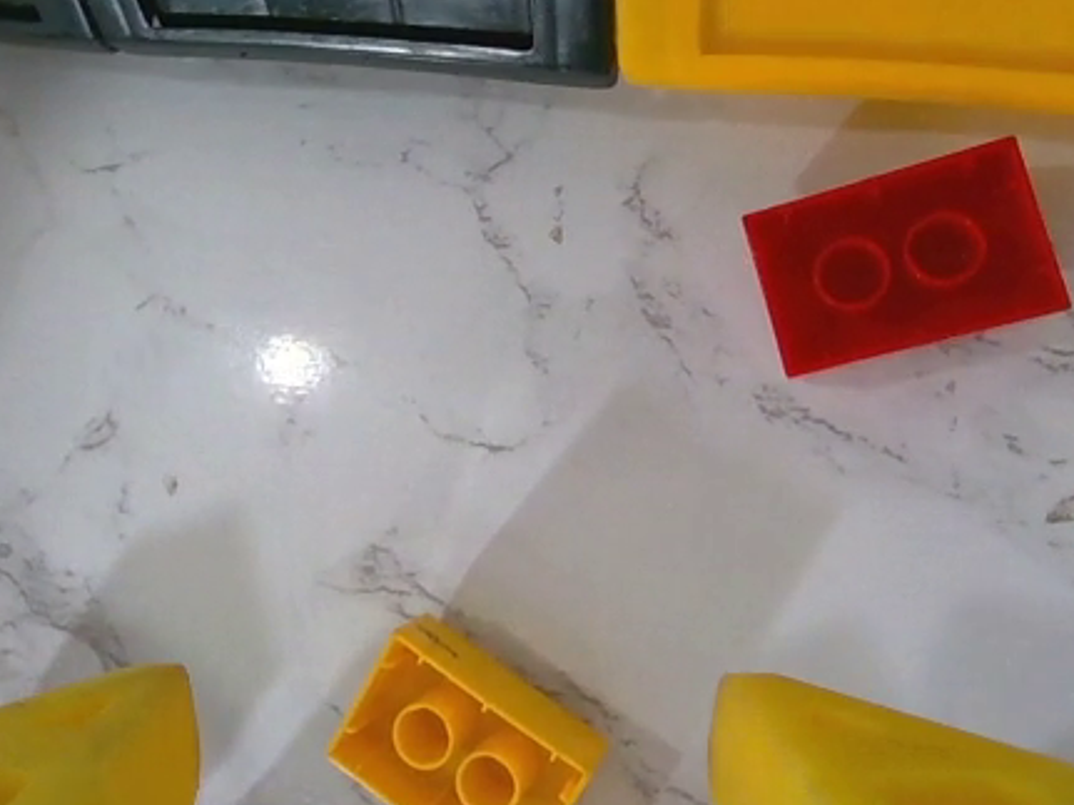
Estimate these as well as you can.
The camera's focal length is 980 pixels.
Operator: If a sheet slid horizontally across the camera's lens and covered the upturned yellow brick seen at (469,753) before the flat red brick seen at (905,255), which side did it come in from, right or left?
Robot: Left.
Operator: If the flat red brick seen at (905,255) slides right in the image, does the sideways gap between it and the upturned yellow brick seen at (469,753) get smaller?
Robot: No.
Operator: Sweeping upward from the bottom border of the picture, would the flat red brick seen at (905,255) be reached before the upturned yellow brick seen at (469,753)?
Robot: No.
